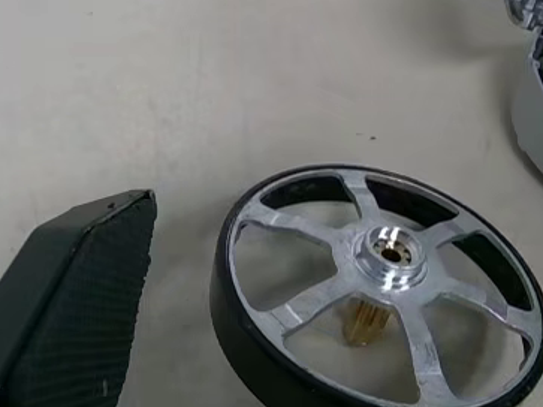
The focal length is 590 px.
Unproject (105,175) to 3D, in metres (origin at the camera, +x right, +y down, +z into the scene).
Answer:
(-0.053, -0.009, 0.191)

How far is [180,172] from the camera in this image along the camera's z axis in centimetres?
19.2

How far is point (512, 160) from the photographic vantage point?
19.9cm

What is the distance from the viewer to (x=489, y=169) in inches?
7.75

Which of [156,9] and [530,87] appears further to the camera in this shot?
[156,9]

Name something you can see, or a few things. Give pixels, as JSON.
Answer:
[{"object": "rotor", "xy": [382, 314]}]

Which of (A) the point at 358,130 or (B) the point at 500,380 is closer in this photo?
(B) the point at 500,380

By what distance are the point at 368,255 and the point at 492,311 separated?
0.105 feet

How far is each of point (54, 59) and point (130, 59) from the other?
2.8 centimetres

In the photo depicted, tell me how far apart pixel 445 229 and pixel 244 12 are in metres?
0.130

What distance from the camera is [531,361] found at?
12.9 cm

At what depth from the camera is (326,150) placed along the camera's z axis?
0.198 m

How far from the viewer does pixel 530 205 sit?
0.189 meters

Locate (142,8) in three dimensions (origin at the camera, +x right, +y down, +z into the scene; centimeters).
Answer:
(-5.3, -8.0, 24.0)

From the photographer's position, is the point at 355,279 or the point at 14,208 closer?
the point at 355,279

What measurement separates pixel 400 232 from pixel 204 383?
62 millimetres

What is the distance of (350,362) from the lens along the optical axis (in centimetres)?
15.6

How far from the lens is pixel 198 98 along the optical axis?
0.212m
